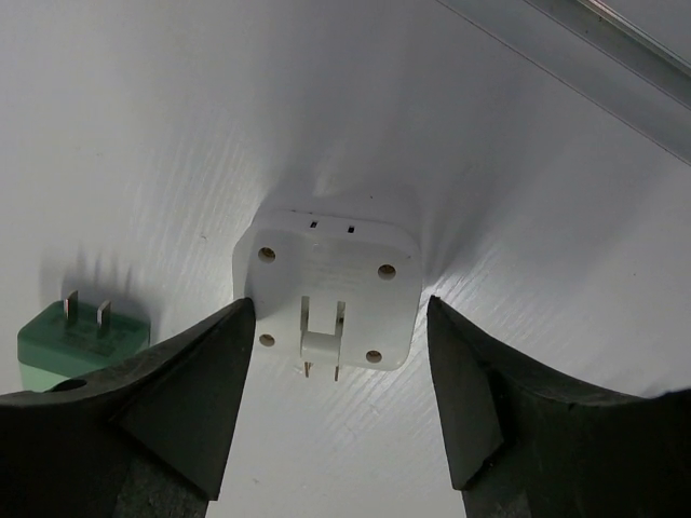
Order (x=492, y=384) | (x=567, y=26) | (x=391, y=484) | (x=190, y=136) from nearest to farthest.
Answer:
(x=492, y=384) → (x=567, y=26) → (x=190, y=136) → (x=391, y=484)

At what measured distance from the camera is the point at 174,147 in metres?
0.142

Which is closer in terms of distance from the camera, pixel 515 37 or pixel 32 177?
pixel 515 37

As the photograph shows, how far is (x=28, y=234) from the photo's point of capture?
0.163 meters

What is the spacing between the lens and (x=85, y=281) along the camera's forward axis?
171mm

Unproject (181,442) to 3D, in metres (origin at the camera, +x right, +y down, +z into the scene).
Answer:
(-0.037, 0.040, 0.090)

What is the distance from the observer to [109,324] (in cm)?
17.1

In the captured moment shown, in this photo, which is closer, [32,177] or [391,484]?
[32,177]

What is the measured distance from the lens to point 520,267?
15.3 centimetres

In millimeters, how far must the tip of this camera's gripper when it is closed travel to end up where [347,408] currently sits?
67

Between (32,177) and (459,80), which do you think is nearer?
(459,80)

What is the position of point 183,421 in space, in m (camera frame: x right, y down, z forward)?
(-0.037, 0.035, 0.090)

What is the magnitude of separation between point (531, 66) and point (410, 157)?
0.043m

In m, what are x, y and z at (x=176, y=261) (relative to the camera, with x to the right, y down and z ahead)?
(-0.068, 0.002, 0.163)

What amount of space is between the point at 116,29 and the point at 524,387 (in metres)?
0.146

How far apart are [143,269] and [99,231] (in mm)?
21

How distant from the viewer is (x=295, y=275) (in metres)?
0.141

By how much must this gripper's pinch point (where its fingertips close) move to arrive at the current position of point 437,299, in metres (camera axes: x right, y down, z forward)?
(0.034, -0.004, -0.003)

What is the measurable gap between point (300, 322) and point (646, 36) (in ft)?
0.448

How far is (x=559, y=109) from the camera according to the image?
127 mm

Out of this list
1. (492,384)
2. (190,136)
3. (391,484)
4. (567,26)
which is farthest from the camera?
(391,484)

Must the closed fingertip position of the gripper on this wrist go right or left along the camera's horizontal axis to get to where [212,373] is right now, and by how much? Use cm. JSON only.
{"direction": "left", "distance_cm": 3.1}

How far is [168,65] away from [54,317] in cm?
10.9

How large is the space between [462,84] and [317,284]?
0.252 feet

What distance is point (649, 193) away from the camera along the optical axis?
137mm

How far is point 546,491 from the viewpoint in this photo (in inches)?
2.41

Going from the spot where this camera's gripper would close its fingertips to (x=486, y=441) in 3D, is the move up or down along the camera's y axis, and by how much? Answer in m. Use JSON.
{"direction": "down", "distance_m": 0.017}
